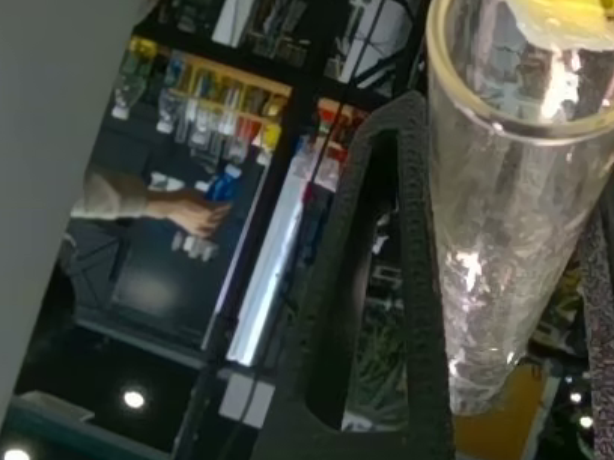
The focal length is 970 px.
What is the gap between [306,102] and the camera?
5.170ft

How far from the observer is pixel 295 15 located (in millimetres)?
2943

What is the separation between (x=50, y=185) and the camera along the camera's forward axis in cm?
92.7

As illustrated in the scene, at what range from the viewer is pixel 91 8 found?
89.1 cm

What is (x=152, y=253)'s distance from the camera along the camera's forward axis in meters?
4.576

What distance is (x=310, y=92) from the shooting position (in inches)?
61.66

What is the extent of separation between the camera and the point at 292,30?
2.941 meters

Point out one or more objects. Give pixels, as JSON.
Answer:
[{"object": "clear test tube", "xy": [530, 128]}]

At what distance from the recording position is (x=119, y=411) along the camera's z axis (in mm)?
4582
